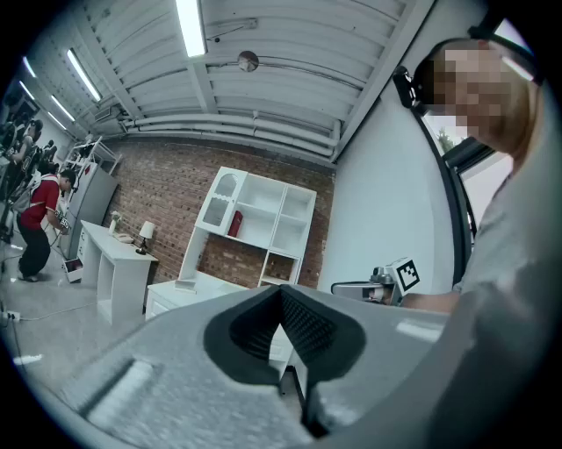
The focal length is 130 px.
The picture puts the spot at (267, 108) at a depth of 1.44 m.
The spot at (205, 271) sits 1.28 m from the camera.
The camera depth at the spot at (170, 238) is 1.32 m.
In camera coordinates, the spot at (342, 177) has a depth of 1.52 m.
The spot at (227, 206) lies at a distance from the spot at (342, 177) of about 1.36 m.
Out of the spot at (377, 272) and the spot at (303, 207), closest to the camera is the spot at (377, 272).
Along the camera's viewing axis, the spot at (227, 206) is 1.14 m out.
